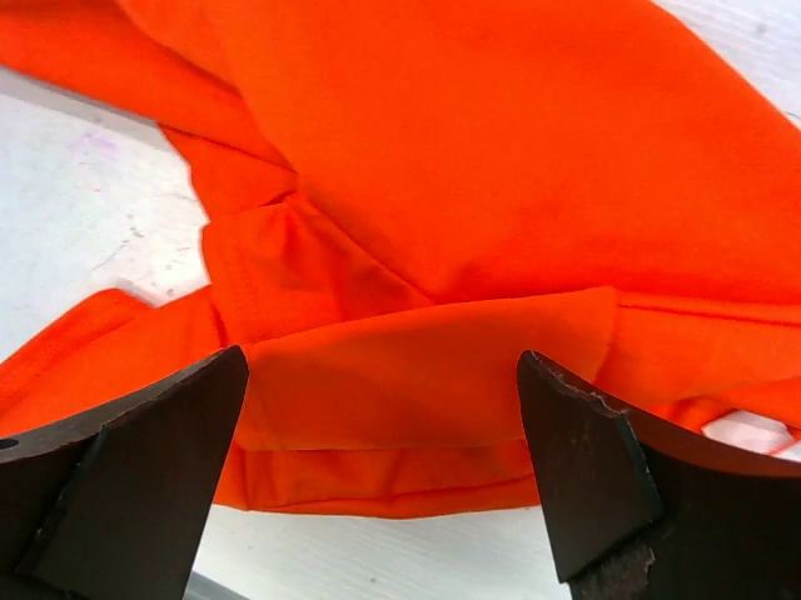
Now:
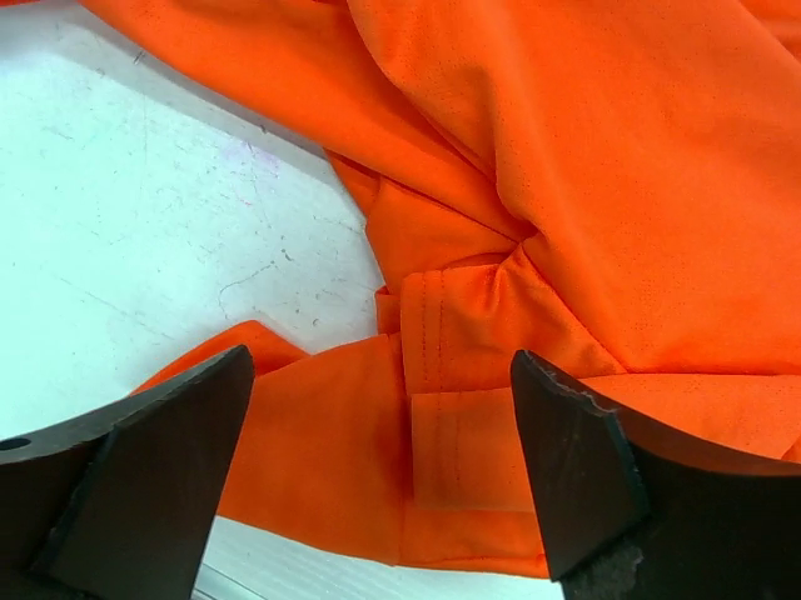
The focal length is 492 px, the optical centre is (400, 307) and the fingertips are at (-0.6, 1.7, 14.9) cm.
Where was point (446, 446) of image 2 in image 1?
[271, 391]
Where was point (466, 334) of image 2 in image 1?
[269, 275]
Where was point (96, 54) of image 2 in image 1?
out of view
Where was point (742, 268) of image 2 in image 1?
[527, 172]
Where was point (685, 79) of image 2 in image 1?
out of view
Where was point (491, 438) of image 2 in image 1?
[310, 379]
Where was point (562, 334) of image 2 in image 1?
[351, 261]
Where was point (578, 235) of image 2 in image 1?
[342, 159]
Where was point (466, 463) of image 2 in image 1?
[286, 404]
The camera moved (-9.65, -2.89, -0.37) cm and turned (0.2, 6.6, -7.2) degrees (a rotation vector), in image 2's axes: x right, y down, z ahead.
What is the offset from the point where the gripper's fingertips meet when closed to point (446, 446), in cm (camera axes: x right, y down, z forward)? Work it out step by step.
In image 1: (271, 391)
Lens distortion: small
Without the rotation = (271, 391) rotated by (-0.2, -6.6, 7.2) degrees = (198, 375)
Disparity in x = 198 - 446 = -248 px
Pixels from centre = 198 - 400 = -202 px
Depth = (focal length × move right - pixels from centre × move ahead) / disparity = (492 × (-9.65) - (-202) × (-0.37)) / (-248) = (-4747.8 - 74.74) / (-248) = -4822.54 / (-248) = 19.4 cm
Right of the camera = (x - centre x) × depth / focal length = (446 - 400) × 19.4 / 492 = 1.8 cm
Down from the camera = (y - centre y) × depth / focal length = (446 - 307) × 19.4 / 492 = 5.5 cm
From the fingertips = (right, down, depth) - fingertips = (1.8, 5.5, 19.4) - (-0.6, 1.7, 14.9) = (2.4, 3.8, 4.5) cm
Would closing now pinch that exact spot? no
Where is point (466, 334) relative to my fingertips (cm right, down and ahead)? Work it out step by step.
In image 1: (269, 275)
Lens distortion: small
Without the rotation = (269, 275) rotated by (-0.2, -6.6, 7.2) degrees = (212, 255)
Disparity in x = 212 - 466 = -254 px
Pixels from centre = 212 - 400 = -188 px
Depth = (focal length × move right - pixels from centre × move ahead) / disparity = (492 × (-9.65) - (-188) × (-0.37)) / (-254) = (-4747.8 - 69.56) / (-254) = -4817.36 / (-254) = 19.0 cm
Right of the camera = (x - centre x) × depth / focal length = (466 - 400) × 19.0 / 492 = 2.5 cm
Down from the camera = (y - centre y) × depth / focal length = (334 - 307) × 19.0 / 492 = 1.0 cm
From the fingertips = (right, down, depth) - fingertips = (2.5, 1.0, 19.0) - (-0.6, 1.7, 14.9) = (3.1, -0.7, 4.1) cm
Would closing now pinch that exact spot? no
